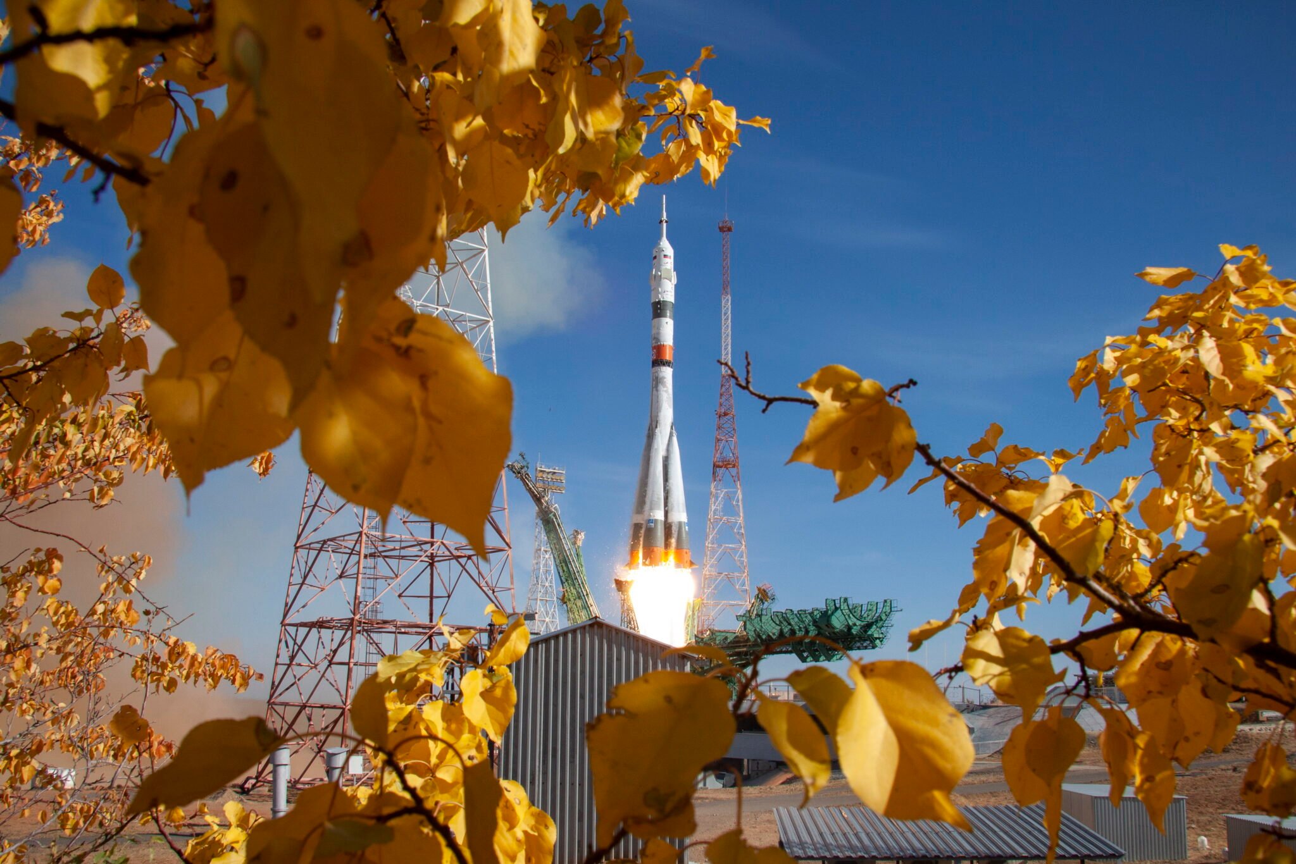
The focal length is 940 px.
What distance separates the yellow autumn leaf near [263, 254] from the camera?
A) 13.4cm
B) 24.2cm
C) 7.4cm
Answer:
B
